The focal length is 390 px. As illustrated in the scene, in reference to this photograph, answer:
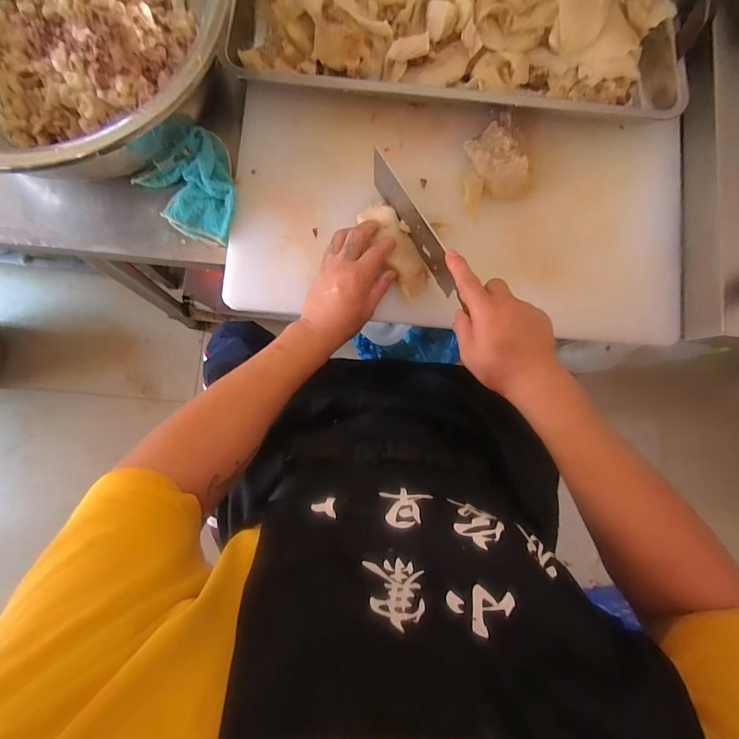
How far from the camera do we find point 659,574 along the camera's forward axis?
310 mm

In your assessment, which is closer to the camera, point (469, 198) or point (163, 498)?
point (163, 498)

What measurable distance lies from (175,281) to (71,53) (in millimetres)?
842

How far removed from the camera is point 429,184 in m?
0.534

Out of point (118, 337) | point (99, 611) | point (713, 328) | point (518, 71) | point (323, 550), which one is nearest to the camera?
point (99, 611)

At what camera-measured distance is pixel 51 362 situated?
1.192m

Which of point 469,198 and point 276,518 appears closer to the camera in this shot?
point 276,518

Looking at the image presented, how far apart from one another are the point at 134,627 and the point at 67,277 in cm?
141.5

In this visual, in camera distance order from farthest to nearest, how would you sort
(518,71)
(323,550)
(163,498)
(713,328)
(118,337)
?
(118,337)
(518,71)
(713,328)
(163,498)
(323,550)

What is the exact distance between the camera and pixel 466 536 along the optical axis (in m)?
0.281

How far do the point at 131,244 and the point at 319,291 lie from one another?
27.6cm

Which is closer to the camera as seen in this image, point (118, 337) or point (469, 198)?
point (469, 198)

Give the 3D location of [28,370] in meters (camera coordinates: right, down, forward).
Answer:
(-1.017, 0.003, 1.171)

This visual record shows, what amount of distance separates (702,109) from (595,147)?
0.138m

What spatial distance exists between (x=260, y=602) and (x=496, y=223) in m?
0.506

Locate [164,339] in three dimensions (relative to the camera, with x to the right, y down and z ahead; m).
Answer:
(-0.676, -0.099, 1.297)

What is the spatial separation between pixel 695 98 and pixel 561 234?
0.257 m

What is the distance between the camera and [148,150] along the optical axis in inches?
19.48

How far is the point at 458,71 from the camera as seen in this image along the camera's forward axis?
510 millimetres

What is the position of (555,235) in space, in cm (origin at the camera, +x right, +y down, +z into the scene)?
(25.2, -18.1, 53.4)

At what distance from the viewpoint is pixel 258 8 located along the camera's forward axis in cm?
54.1

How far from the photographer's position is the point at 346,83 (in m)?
0.495

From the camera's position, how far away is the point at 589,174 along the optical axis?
544mm
